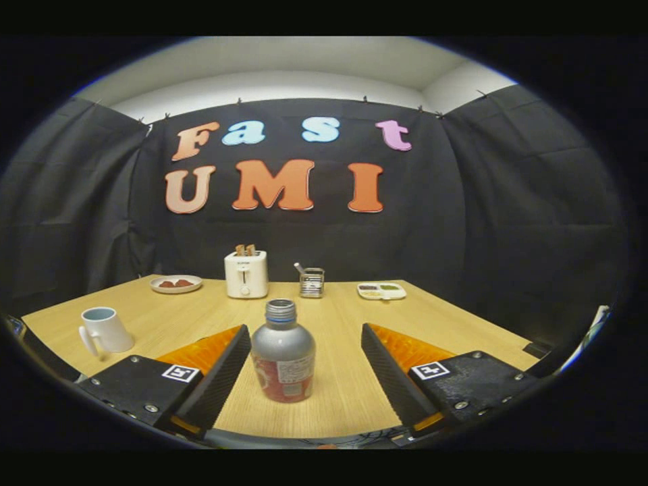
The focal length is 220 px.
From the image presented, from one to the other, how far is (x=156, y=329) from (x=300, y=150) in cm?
91.3

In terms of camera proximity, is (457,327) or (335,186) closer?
(457,327)

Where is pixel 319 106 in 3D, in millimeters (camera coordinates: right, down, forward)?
(3, -764, 857)

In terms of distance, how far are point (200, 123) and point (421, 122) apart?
1.159 metres

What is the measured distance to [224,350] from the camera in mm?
100

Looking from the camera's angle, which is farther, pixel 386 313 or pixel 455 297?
pixel 455 297

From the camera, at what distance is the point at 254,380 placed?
0.250 metres

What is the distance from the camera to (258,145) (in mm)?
864

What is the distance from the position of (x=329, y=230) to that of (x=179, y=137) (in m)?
0.984

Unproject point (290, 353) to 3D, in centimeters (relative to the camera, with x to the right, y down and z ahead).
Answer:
(-3.0, 12.5, 18.7)

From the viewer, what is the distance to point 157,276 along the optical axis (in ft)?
2.651

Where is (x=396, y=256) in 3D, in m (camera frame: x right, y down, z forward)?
(0.317, 0.064, 0.910)

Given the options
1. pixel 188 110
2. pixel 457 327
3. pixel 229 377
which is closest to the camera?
pixel 229 377

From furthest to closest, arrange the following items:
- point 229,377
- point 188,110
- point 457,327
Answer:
point 188,110, point 457,327, point 229,377

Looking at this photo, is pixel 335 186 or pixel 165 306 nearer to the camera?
pixel 165 306

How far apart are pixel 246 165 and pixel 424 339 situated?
3.193ft

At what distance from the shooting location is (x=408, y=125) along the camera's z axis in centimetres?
88.1

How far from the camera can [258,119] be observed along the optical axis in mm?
852

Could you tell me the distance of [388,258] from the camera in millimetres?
909

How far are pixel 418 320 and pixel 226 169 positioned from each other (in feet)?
3.249

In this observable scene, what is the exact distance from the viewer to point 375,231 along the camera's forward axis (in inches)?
35.47

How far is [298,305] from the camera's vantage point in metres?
0.609

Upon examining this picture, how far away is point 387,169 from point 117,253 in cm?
140.5
